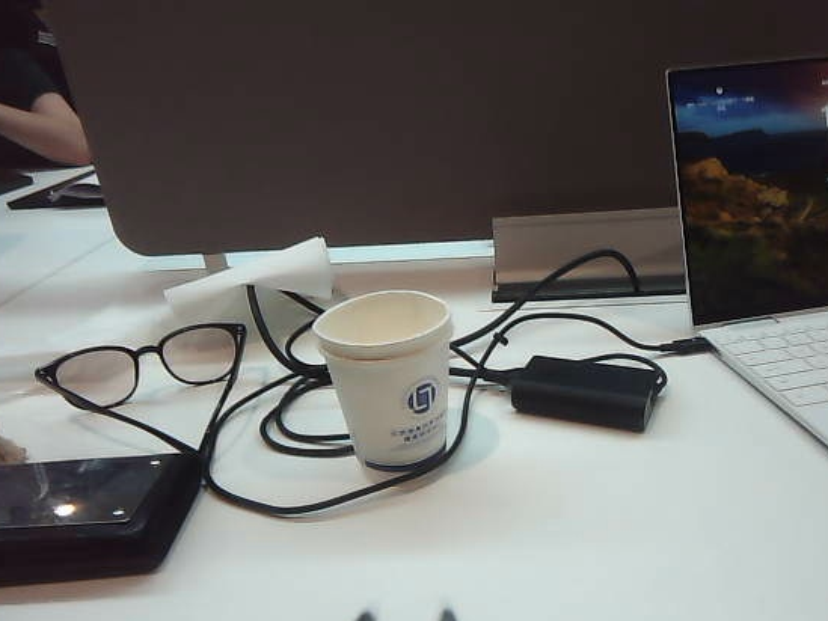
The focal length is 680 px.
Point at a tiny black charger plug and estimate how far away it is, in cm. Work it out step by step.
Pixel: (594, 392)
Opposite edges: (510, 379), (653, 401)
Size in the image = sqrt((653 - 510)^2 + (401 - 379)^2) = 145 px
True size: about 9.4 cm
Depth = focal length * true size / size in the image = 680 * 9.4 / 145 = 44.1 cm
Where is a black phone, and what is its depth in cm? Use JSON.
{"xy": [106, 516], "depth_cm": 34.6}
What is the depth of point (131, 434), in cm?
46.8
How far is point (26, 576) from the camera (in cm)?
34.1
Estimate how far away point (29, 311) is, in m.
0.702
